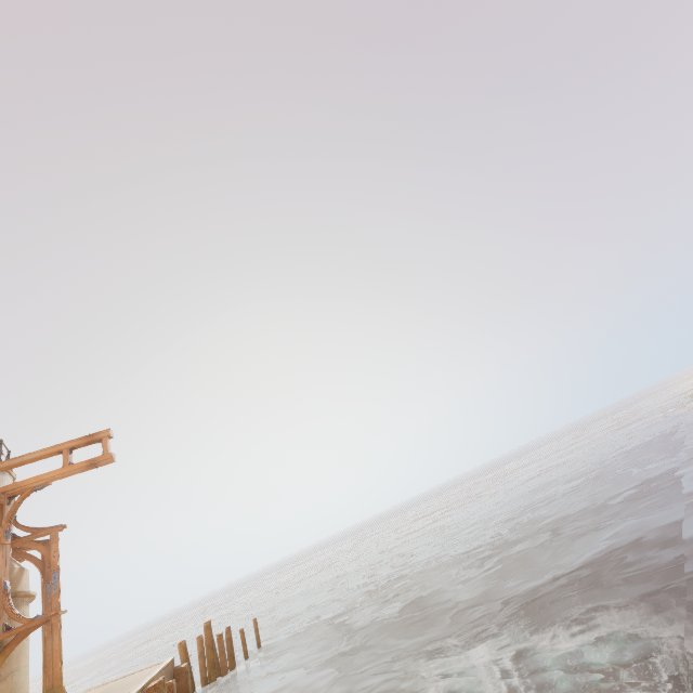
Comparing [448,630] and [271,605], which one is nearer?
[448,630]

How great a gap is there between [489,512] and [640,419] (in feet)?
127

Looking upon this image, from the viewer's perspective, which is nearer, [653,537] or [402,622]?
[653,537]

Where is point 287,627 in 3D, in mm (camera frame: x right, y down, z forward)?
(-3773, 17967, 22156)

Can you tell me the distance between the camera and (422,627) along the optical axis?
1184cm

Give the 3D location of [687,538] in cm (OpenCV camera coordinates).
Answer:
(924, 521, 940)

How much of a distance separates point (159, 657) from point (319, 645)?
35.7 meters

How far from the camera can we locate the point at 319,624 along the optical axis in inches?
749

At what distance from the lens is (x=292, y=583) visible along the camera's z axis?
51938 millimetres

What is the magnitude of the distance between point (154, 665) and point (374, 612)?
30.3ft

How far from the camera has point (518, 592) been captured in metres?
11.0

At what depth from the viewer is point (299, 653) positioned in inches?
609

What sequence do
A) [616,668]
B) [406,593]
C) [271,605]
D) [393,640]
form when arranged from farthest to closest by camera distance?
[271,605] > [406,593] > [393,640] > [616,668]

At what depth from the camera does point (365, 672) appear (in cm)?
1042

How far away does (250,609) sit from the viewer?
142ft

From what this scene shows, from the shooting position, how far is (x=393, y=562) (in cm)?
2792

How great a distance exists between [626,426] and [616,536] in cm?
5256

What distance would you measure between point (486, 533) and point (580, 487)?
22.7ft

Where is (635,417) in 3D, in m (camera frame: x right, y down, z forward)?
(51.17, 12.58, 61.44)

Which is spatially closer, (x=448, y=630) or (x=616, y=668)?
(x=616, y=668)

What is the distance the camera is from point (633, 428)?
145 feet

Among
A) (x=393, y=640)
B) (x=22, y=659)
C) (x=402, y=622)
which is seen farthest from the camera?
(x=402, y=622)

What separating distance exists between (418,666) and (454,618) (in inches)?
102
